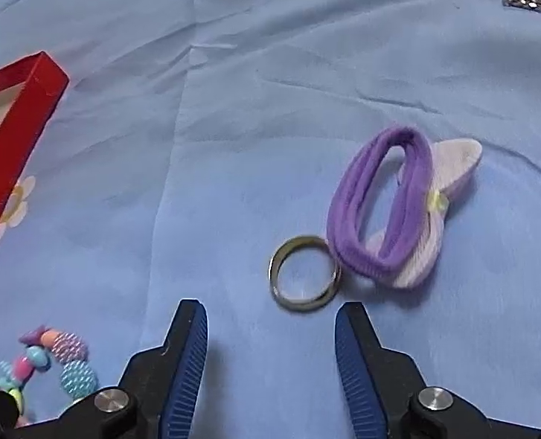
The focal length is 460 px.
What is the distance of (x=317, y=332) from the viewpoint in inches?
5.14

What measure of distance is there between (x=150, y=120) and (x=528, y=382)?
0.191 meters

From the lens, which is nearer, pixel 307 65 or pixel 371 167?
pixel 371 167

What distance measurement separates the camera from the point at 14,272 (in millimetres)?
200

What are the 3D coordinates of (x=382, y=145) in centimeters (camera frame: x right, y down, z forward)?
(3.4, -2.2, 13.4)

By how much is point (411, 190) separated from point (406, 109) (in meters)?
0.047

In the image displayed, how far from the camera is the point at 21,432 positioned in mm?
71

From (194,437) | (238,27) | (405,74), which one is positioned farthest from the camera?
(238,27)

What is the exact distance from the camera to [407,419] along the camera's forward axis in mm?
77

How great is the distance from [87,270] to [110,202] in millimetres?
33

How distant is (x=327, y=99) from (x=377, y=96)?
21 mm

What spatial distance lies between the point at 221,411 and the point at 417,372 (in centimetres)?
6.4

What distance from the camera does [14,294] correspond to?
0.192 meters

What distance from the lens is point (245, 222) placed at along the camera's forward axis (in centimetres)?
16.0

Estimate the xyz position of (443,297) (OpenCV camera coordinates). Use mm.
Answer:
(48, 22, 120)

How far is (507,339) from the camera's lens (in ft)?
0.349

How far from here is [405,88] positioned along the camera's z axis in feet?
0.530

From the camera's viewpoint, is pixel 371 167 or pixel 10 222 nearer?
pixel 371 167

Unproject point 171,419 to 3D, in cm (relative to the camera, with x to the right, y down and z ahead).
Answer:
(-1.9, 3.9, 8.1)

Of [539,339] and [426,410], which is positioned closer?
[426,410]

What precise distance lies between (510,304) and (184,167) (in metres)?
0.134

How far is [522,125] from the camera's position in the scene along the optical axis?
0.437ft

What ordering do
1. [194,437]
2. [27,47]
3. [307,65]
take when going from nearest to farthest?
[194,437] → [307,65] → [27,47]
